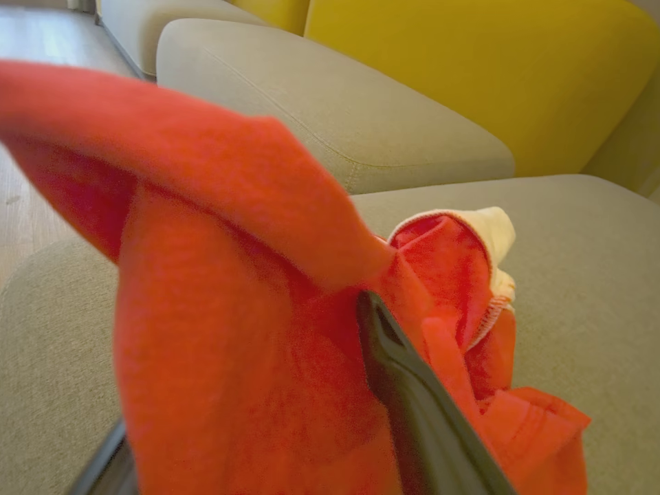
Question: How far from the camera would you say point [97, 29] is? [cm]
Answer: 230.1 cm or so.

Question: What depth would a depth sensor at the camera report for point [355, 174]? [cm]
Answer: Maybe 57.6 cm.

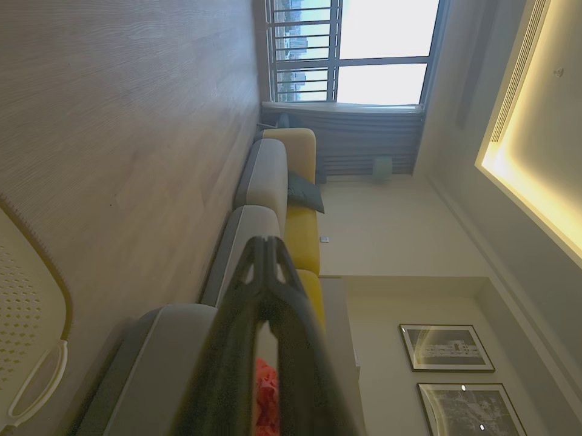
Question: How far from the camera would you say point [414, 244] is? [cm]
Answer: 353.5 cm or so.

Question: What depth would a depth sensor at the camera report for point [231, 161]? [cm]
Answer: Maybe 218.4 cm.

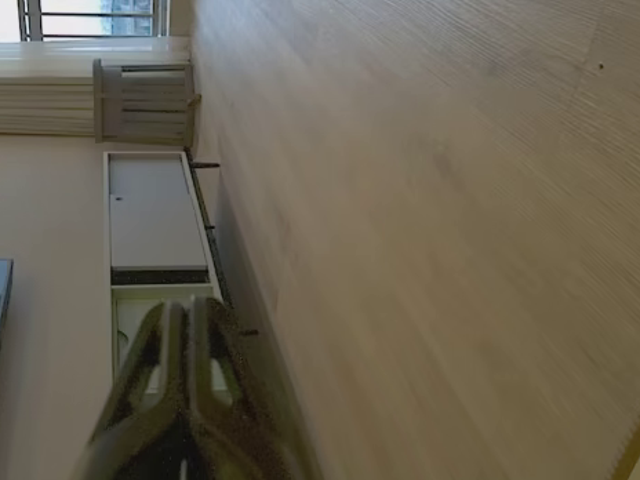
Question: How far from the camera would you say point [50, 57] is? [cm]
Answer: 390.4 cm or so.

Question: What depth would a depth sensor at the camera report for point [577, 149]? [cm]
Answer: Maybe 79.9 cm.

